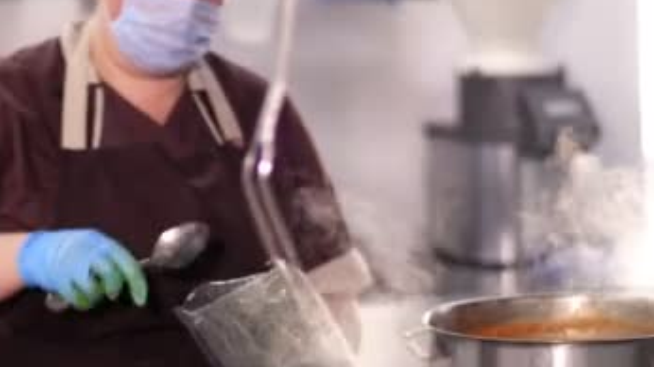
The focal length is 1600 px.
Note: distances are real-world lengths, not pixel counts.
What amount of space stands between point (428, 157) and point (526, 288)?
553 millimetres

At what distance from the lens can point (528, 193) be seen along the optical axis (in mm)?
2757

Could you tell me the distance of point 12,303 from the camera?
1.77 m

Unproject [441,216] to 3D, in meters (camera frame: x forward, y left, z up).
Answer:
(2.94, -0.21, -0.06)

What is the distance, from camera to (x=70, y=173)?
5.96ft

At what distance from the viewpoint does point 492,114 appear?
2.80m

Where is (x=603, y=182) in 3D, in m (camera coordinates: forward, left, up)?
(2.83, -0.48, 0.00)

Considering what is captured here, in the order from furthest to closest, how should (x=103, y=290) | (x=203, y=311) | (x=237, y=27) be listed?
1. (x=237, y=27)
2. (x=103, y=290)
3. (x=203, y=311)

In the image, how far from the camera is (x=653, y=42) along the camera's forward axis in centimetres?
323

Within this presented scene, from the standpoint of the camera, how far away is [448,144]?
2947 mm

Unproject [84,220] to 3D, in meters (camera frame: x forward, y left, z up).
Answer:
(1.81, 0.28, -0.04)

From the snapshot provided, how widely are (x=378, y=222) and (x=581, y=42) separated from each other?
52cm

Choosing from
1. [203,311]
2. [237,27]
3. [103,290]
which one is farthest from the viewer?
[237,27]

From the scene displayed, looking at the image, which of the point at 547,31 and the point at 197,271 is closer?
the point at 197,271

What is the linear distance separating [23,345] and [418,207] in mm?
1423

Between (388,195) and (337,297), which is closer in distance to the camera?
(337,297)

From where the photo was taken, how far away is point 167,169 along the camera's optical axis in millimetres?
1858

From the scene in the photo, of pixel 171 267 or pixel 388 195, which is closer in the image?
pixel 171 267

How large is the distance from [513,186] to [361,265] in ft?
2.92

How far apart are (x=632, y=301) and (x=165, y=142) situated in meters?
0.66

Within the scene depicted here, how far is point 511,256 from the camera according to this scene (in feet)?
9.09

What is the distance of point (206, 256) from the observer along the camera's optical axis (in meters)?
1.83

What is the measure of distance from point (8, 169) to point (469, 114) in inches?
48.9
